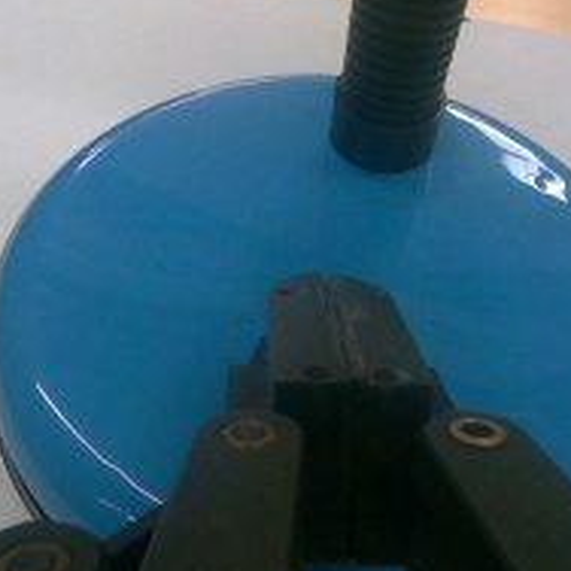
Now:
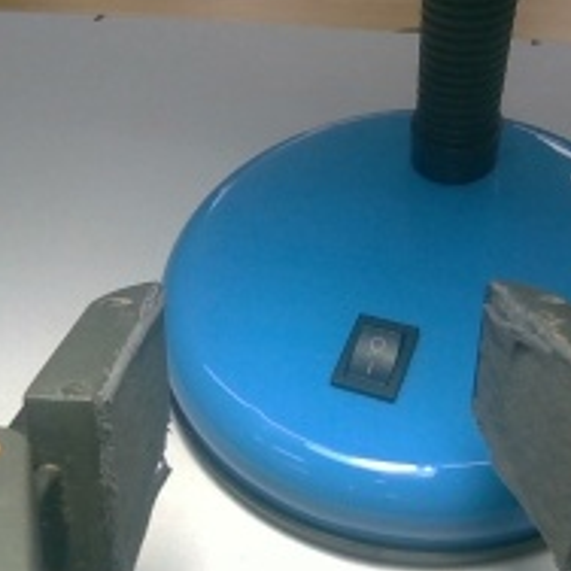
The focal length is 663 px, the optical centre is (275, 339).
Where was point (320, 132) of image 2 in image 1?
[218, 91]
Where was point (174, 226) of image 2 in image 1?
[22, 196]
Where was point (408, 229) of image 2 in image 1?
[326, 225]
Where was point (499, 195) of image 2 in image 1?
[437, 191]
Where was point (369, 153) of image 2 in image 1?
[278, 123]
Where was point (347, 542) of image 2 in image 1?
out of view
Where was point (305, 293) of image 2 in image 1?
[188, 302]
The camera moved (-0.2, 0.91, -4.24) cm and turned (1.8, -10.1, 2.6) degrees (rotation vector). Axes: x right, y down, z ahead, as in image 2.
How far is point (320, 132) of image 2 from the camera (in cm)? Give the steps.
Same point in image 1: (218, 91)
Lens distortion: small
Corrected for the turn = (218, 91) rotated by (-1.8, 10.1, -2.6) degrees = (325, 115)
Disparity in y = 115 − 132 = -17 px
Pixels from centre = 115 − 339 = -224 px
Depth = (focal length × move down − pixels from centre × move ahead) / disparity = (663 × 0.91 − (-224) × (-4.24)) / (-17) = (603.33 − 949.76) / (-17) = -346.43 / (-17) = 20.4 cm
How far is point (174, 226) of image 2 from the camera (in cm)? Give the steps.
Same point in image 1: (22, 196)
Lens distortion: small
Corrected for the turn = (22, 196) rotated by (-1.8, 10.1, -2.6) degrees = (144, 233)
Disparity in x = 144 − 174 = -30 px
Pixels from centre = 144 − 275 = -131 px
Depth = (focal length × move right − pixels from centre × move ahead) / disparity = (663 × (-0.2) − (-131) × (-4.24)) / (-30) = (-132.6 − 555.44) / (-30) = -688.04 / (-30) = 22.9 cm
